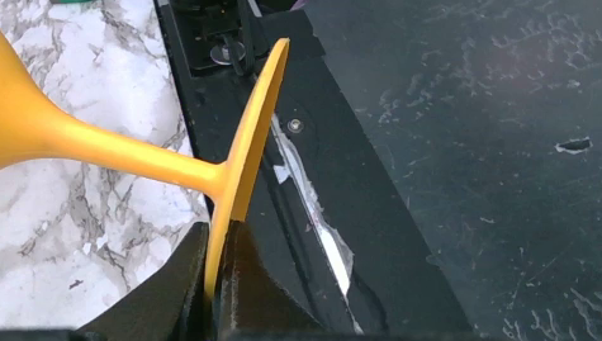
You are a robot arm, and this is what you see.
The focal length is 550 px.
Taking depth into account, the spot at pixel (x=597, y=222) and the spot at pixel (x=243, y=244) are 32cm apart.
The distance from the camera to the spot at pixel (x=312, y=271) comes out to 34cm.
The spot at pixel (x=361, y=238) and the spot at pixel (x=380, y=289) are 4cm apart.
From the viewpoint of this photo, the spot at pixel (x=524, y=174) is 39cm away.
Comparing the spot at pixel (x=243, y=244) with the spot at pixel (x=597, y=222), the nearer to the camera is the spot at pixel (x=243, y=244).
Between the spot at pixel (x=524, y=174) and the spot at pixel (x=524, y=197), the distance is 2cm.
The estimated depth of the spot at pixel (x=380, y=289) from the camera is 34cm.
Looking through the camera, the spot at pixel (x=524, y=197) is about 38cm away.
